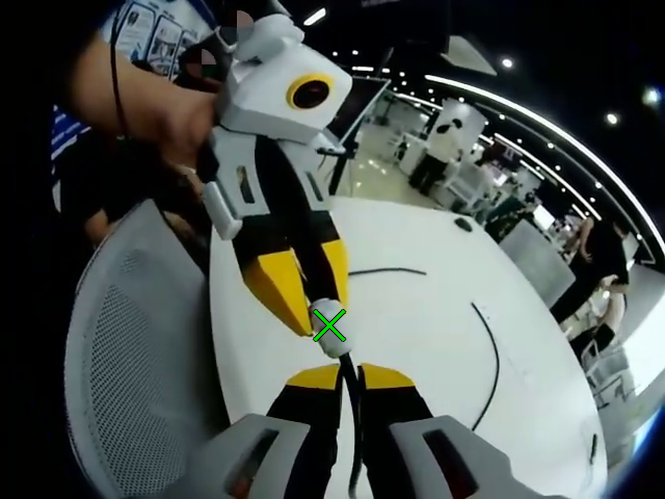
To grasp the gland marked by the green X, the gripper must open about two centimetres.
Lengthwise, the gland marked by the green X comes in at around three centimetres.
